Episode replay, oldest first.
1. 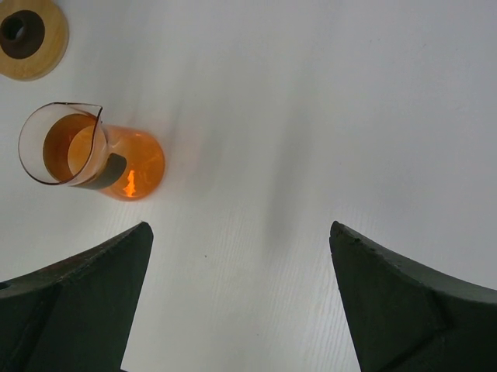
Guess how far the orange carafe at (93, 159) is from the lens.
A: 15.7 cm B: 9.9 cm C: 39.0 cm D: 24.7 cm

D

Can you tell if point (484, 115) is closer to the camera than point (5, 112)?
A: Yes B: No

A

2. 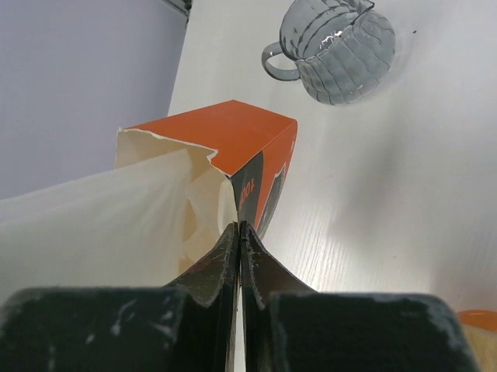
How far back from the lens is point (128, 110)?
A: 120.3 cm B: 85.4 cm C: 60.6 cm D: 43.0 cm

C

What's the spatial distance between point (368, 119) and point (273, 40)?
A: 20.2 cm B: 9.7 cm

A

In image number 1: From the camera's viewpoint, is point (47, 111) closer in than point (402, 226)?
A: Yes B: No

A

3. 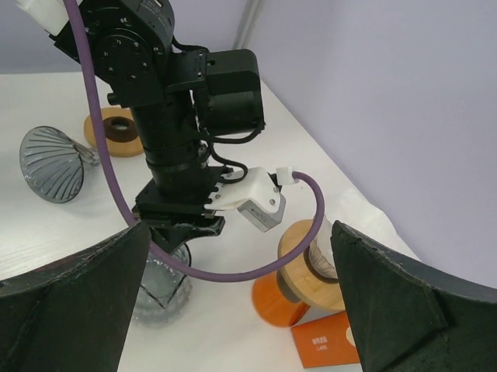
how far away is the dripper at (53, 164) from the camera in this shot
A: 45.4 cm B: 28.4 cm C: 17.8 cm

A

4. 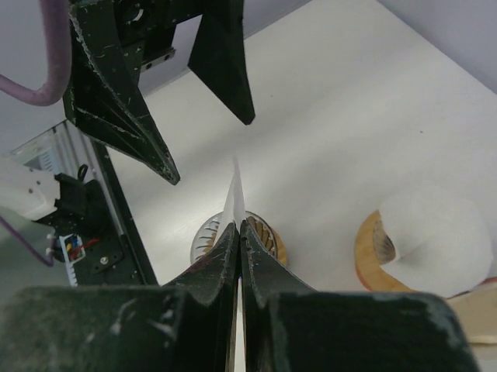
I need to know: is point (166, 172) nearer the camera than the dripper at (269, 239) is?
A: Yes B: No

A

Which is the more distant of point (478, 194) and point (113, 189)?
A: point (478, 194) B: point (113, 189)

B

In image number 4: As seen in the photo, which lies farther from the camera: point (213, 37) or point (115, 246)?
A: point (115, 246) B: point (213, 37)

A

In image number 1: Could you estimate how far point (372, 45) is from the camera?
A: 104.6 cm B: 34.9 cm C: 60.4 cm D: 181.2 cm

B

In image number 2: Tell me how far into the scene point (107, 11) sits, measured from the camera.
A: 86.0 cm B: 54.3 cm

B

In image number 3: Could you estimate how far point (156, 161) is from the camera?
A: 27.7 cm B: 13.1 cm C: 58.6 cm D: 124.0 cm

A

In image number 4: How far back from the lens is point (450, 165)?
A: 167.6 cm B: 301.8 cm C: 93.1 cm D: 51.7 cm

D

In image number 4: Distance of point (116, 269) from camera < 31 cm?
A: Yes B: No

B

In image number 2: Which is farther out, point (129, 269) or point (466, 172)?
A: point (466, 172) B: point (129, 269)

A

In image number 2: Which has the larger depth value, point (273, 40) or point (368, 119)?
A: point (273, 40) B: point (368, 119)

A

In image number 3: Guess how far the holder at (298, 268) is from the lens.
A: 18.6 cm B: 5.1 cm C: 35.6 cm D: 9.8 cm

C

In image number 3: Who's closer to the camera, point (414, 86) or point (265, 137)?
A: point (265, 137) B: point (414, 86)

B

